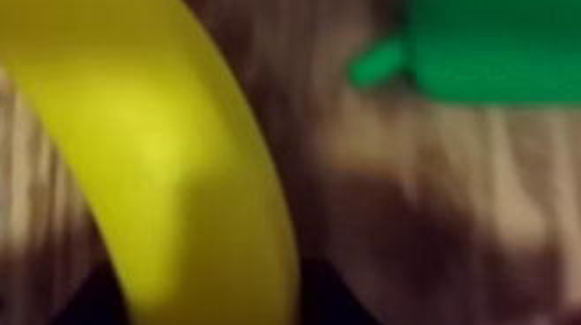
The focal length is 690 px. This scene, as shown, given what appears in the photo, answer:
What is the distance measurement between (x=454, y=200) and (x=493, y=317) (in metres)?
0.03

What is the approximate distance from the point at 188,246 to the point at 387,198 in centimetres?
7.6

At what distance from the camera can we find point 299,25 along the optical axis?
0.540 ft

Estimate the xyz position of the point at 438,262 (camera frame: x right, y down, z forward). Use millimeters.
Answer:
(38, 26, 173)

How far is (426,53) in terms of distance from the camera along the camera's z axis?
14.5cm

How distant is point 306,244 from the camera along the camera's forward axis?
170mm

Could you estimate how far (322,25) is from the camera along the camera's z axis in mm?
165

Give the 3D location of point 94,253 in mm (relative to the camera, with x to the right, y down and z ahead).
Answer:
(-47, 22, 159)

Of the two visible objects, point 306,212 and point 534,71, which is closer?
point 534,71

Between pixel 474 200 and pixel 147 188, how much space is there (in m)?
0.10

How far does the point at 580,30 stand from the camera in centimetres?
12.5

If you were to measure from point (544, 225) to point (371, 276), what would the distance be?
49mm

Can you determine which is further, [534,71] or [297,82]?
[297,82]

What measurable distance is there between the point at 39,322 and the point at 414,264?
3.75 inches

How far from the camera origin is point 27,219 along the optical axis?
15.6 centimetres

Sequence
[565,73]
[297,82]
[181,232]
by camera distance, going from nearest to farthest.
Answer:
[181,232]
[565,73]
[297,82]

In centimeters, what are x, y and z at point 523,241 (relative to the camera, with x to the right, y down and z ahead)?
(6.2, 2.1, 17.4)

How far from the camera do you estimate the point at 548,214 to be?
0.17m

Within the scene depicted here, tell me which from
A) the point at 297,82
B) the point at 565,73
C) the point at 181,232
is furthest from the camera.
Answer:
the point at 297,82

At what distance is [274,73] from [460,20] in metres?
0.05

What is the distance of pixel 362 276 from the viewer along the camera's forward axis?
0.564 feet

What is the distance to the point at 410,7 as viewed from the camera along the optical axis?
0.15 m
